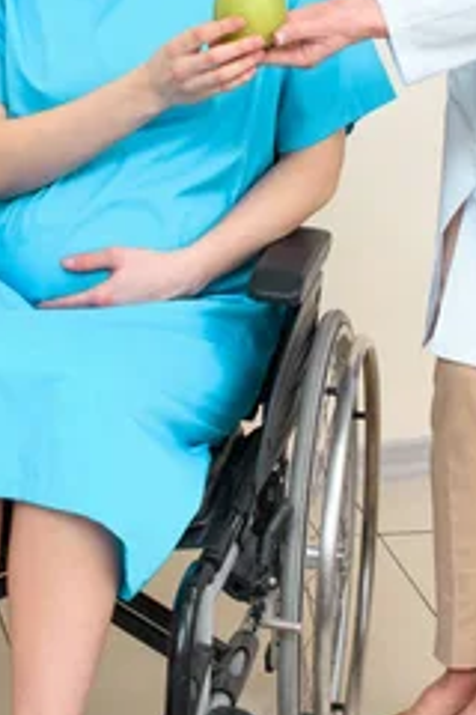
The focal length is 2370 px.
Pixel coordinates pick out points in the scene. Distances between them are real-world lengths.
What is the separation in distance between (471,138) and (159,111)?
1.18 feet

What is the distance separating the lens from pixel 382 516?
3.27 m

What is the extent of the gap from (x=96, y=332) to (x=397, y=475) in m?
1.23

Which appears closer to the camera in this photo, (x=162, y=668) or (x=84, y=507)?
(x=84, y=507)

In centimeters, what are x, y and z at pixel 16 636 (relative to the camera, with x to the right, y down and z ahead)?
(-20, 25, 215)

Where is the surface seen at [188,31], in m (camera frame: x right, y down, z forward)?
(-0.04, -0.30, 2.16)

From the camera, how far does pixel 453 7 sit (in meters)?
2.23

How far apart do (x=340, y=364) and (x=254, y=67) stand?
39 centimetres

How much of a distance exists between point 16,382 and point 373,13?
0.48 m

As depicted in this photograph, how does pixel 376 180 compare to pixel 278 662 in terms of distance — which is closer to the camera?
pixel 278 662

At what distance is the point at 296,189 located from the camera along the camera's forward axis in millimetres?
2390

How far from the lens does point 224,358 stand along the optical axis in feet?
7.52

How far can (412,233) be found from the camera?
10.8 ft

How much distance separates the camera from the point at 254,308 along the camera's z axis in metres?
2.37

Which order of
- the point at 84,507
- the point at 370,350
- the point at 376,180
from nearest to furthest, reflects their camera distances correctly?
the point at 84,507 → the point at 370,350 → the point at 376,180

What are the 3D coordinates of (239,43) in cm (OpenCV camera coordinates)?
(0, -29, 216)

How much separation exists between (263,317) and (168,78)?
0.30 metres

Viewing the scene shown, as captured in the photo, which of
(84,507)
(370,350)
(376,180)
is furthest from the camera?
(376,180)

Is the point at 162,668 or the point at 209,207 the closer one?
the point at 209,207

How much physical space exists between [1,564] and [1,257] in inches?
12.7

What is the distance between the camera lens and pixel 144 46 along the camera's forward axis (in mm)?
2364

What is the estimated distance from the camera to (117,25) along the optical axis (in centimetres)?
237

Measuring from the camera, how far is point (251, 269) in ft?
7.89
